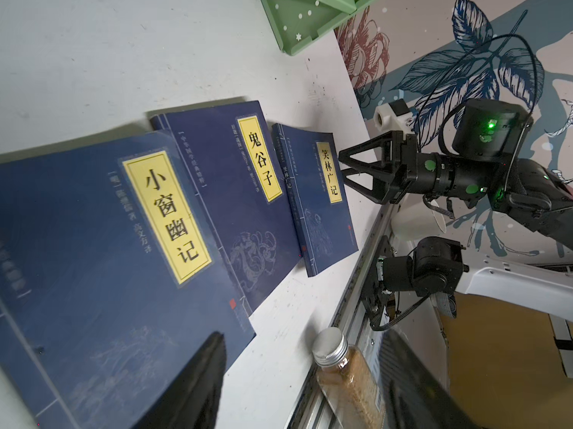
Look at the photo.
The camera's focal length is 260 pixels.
From the camera's viewpoint, the farther of the spice jar near x=350, y=389 and the yellow label near x=149, y=170 is the spice jar.
The navy book near x=83, y=267 has a depth from the camera of 15.1 centimetres.
Taking its longest dimension, the yellow label near x=149, y=170 measures about 9.1 centimetres.
